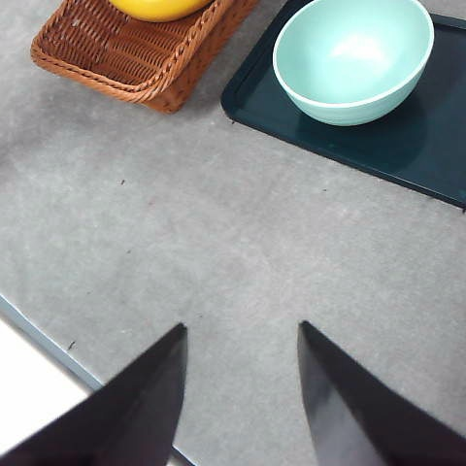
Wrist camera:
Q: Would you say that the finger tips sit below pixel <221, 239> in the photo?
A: Yes.
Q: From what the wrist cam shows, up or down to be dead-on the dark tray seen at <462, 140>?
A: Needs to go up.
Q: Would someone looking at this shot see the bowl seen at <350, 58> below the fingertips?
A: No.
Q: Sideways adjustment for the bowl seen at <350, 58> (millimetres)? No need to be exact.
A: Roughly 98 millimetres right.
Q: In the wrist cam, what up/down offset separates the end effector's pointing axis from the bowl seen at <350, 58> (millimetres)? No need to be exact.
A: Should be 74 millimetres up.
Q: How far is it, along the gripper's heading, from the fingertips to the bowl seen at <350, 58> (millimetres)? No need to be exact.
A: Close to 318 millimetres.
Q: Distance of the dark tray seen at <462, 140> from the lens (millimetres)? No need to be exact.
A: About 339 millimetres.
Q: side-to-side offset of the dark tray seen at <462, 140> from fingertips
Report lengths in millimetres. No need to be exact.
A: Approximately 170 millimetres right.
